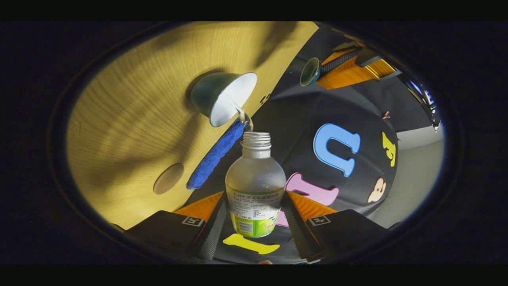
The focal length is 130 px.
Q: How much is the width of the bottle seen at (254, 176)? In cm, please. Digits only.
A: 5.6
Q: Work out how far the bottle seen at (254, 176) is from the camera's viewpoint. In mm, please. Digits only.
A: 104
